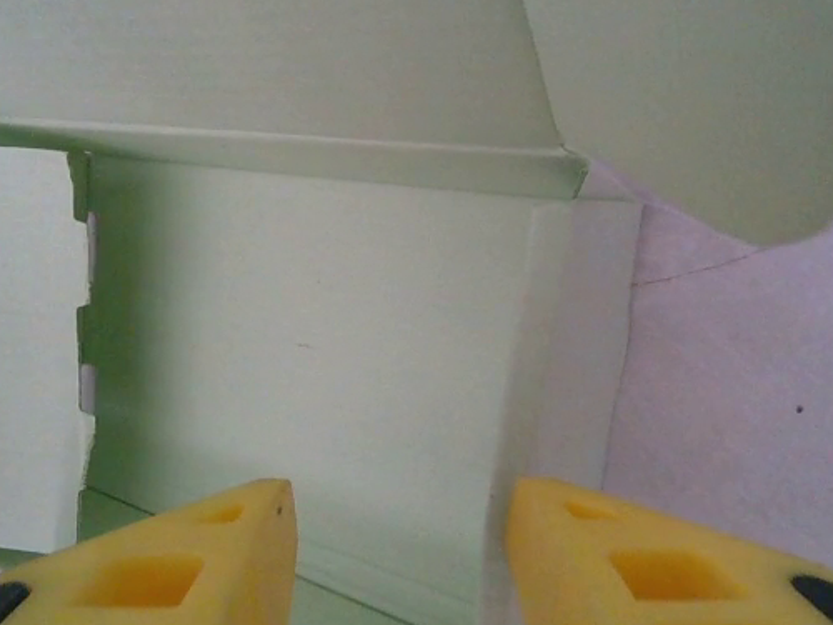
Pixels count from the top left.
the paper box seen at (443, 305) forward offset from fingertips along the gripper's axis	0.050 metres
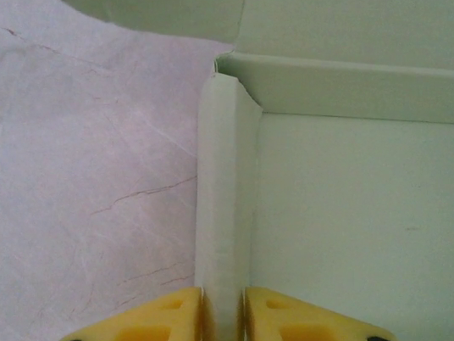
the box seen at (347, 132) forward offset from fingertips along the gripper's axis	0.048 metres
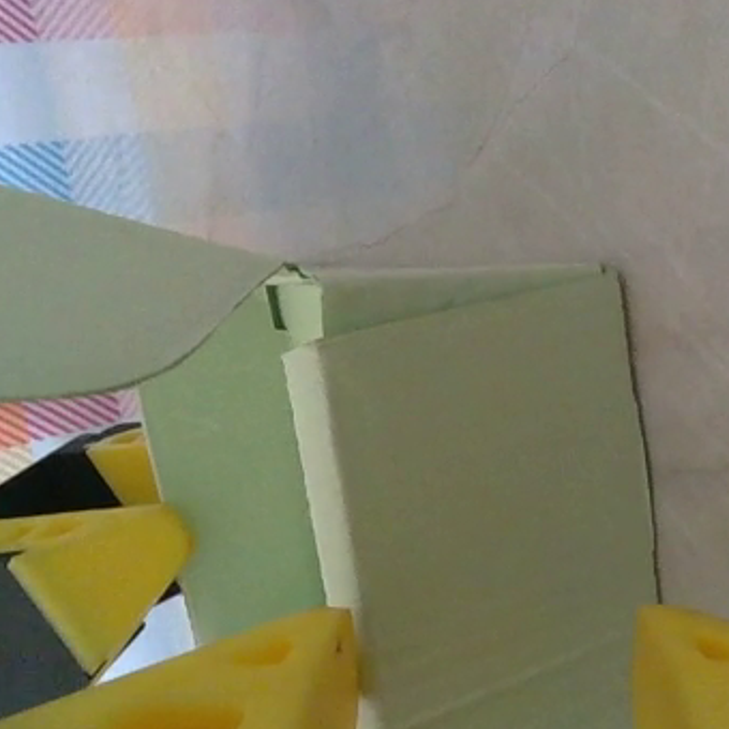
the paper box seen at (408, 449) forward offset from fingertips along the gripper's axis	0.010 metres
